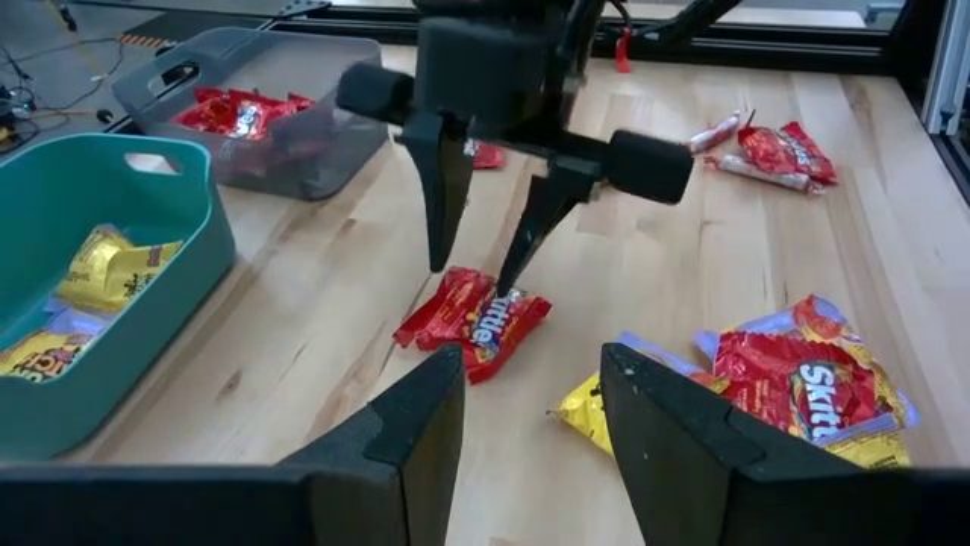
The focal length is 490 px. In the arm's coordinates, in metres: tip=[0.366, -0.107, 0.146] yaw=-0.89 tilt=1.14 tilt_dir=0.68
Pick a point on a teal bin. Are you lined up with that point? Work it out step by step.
Teal bin: pixel (71, 187)
Spot straight below the gripper: below the image
Error right in the image: about -0.311 m
Error up in the image: about 0.228 m
Image right, in the arm's axes = (cos(yaw), sin(yaw)) = (cos(-0.89), sin(-0.89)) = (0.629, -0.777)
Image up, in the arm's axes = (-sin(yaw), cos(yaw)) = (0.777, 0.629)
Move = error right * image right + error up * image up = -0.311 * (0.629, -0.777) + 0.228 * (0.777, 0.629) = (-0.018, 0.385) m
Target = tip + move = (0.366, -0.107) + (-0.018, 0.385) = (0.348, 0.278) m
Length of the move = sqrt((-0.018)^2 + 0.385^2) = 0.385 m
Lined up (within 0.02 m)? 0.385 >= 0.02, so no
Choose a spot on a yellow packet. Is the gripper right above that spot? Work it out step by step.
Yellow packet: pixel (38, 358)
Spot straight below the gripper: below the image
Error right in the image: about -0.275 m
Error up in the image: about 0.103 m
Image right, in the arm's axes = (cos(yaw), sin(yaw)) = (cos(-0.89), sin(-0.89)) = (0.629, -0.777)
Image up, in the arm's axes = (-sin(yaw), cos(yaw)) = (0.777, 0.629)
Move = error right * image right + error up * image up = -0.275 * (0.629, -0.777) + 0.103 * (0.777, 0.629) = (-0.093, 0.278) m
Target = tip + move = (0.366, -0.107) + (-0.093, 0.278) = (0.273, 0.171) m
Length of the move = sqrt((-0.093)^2 + 0.278^2) = 0.293 m
Lined up (within 0.02 m)? 0.293 >= 0.02, so no
